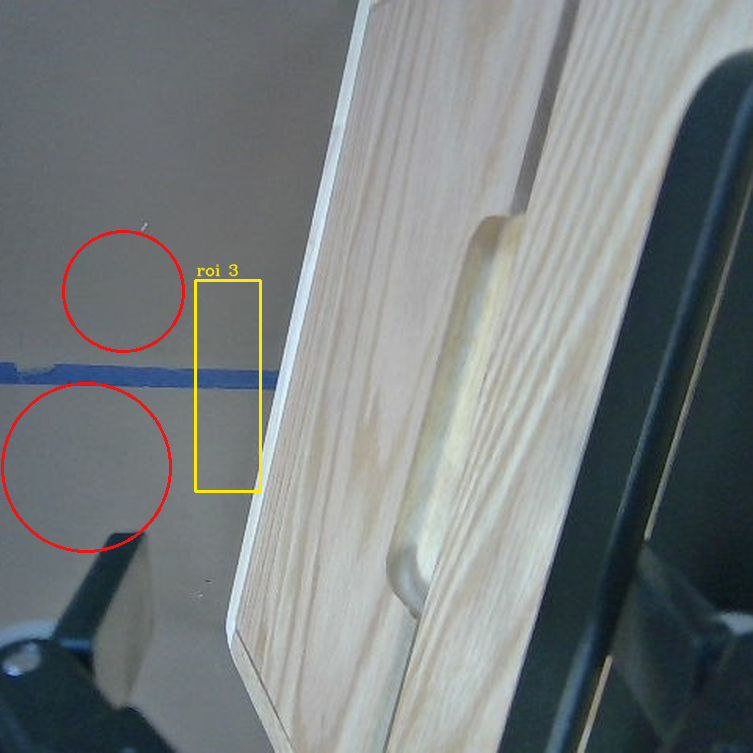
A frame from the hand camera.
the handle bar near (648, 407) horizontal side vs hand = right
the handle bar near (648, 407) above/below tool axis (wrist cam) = up by 4.0 centimetres
